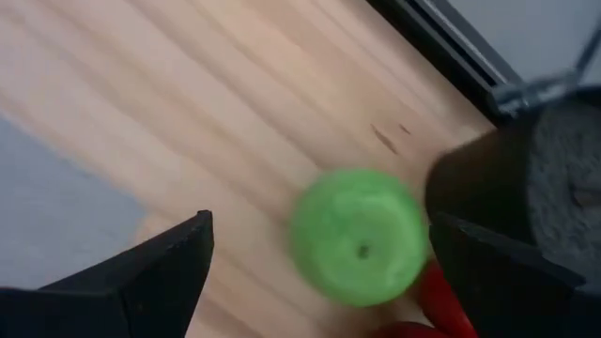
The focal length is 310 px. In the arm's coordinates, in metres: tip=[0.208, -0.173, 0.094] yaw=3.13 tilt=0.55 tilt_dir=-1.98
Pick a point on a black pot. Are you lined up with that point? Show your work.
Black pot: at (526, 169)
Spot straight below the gripper: (295, 220)
Offset right in the image ≈ 0.109 m
Offset up in the image ≈ 0.025 m
Image right, in the arm's axes = (cos(yaw), sin(yaw)) = (cos(3.13), sin(3.13)) = (-1.000, 0.012)
Image up, in the arm's axes = (-sin(yaw), cos(yaw)) = (-0.012, -1.000)
Move = offset right · image right + offset up · image up = 0.109 · (-1.000, 0.012) + 0.025 · (-0.012, -1.000) = (-0.109, -0.024) m
Target = tip + move = (0.208, -0.173) + (-0.109, -0.024) = (0.099, -0.197) m
Length of the move = √((-0.109)² + (-0.024)²) = 0.112 m
Lined up (within 0.02 m)? 0.112 ≥ 0.02, so no
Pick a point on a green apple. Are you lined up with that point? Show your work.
Green apple: at (357, 234)
Spot straight below the gripper: (295, 220)
Offset right in the image ≈ 0.026 m
Offset up in the image ≈ -0.007 m
Image right, in the arm's axes = (cos(yaw), sin(yaw)) = (cos(3.13), sin(3.13)) = (-1.000, 0.012)
Image up, in the arm's axes = (-sin(yaw), cos(yaw)) = (-0.012, -1.000)
Move = offset right · image right + offset up · image up = 0.026 · (-1.000, 0.012) + (-0.007) · (-0.012, -1.000) = (-0.026, 0.007) m
Target = tip + move = (0.208, -0.173) + (-0.026, 0.007) = (0.182, -0.166) m
Length of the move = √((-0.026)² + 0.007²) = 0.027 m
Lined up (within 0.02 m)? 0.027 ≥ 0.02, so no
